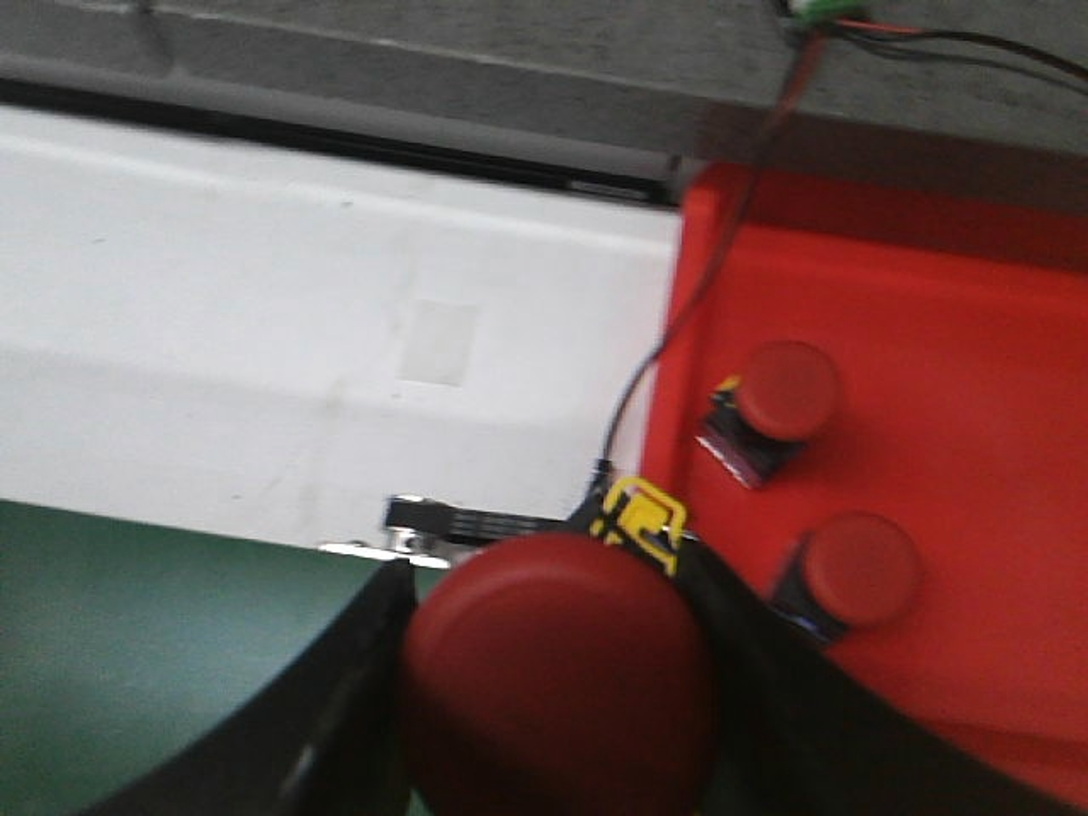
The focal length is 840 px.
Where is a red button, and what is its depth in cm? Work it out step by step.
Position in the image: (787, 391)
Opposite edges: (736, 391), (838, 391)
Size in pixels = 838 − 736 = 102 px
True size ≈ 3.5 cm
Distance = focal length × true size / size in pixels = 840 × 3.5 / 102 = 28.8 cm
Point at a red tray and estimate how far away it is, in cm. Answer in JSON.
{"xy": [946, 305], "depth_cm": 38.9}
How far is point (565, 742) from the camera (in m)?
0.085
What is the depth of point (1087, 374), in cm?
37.7
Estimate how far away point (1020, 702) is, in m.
0.330
